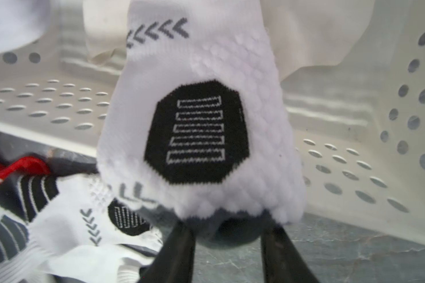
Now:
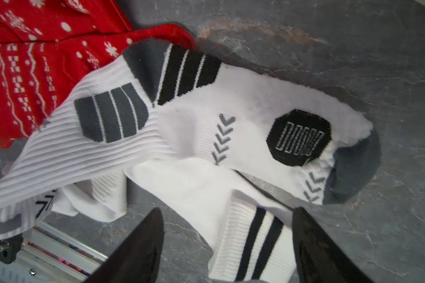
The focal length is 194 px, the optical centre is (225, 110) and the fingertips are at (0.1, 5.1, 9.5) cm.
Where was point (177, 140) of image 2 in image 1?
[52, 242]
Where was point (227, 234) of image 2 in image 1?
out of view
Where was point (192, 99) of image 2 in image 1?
[53, 209]
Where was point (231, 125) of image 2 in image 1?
[91, 215]
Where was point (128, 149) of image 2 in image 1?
[23, 261]
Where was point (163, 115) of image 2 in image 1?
[35, 228]
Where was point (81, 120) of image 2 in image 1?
out of view
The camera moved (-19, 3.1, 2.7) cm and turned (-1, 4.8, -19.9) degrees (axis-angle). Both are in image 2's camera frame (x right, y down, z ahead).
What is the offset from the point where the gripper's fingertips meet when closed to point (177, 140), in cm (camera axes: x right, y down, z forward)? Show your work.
Same point in image 1: (52, 242)
Lens distortion: small
With the camera's turn undone = (52, 242) rotated by (1, -4.8, 19.9) degrees = (-16, 174)
Parallax in x = -16 − 177 = -193 px
Pixels from centre = -16 − 225 = -241 px
Depth = (focal length × move right − pixels from centre × move ahead) / parallax = (194 × (-19) − (-241) × 2.7) / (-193) = (-3686 − (-650.7)) / (-193) = -3035.3 / (-193) = 15.7 cm
Right of the camera ≈ -4.0 cm
Down from the camera ≈ 2.3 cm
From the fingertips = (right, down, depth) − fingertips = (-4.0, 2.3, 15.7) − (0.1, 5.1, 9.5) = (-4.1, -2.8, 6.2) cm
Between the fingers? no
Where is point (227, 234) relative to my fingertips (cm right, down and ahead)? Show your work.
Same point in image 1: out of view, so can't triangulate
Depth by eye ≈ 17.4 cm
Right of the camera ≈ 0.1 cm
Down from the camera ≈ 10.4 cm
From the fingertips = (right, down, depth) − fingertips = (0.1, 10.4, 17.4) − (0.1, 5.1, 9.5) = (0.0, 5.3, 7.9) cm
Between the fingers? no
